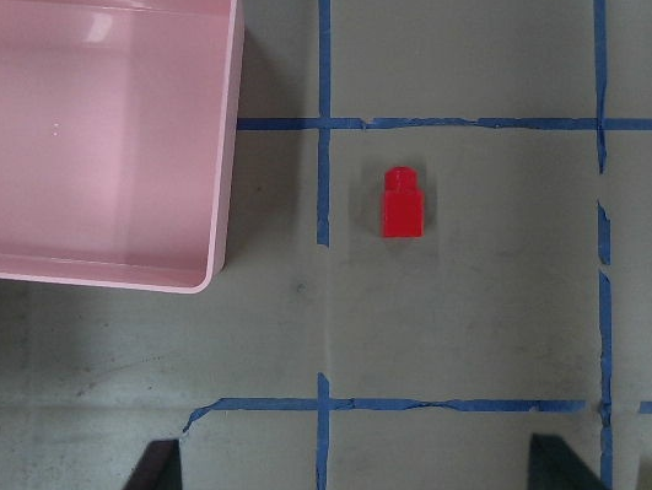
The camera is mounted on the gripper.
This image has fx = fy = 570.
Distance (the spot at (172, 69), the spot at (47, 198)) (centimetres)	15.5
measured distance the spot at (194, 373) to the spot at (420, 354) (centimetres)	19.4
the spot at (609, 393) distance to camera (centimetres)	48.7
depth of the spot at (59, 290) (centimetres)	48.3
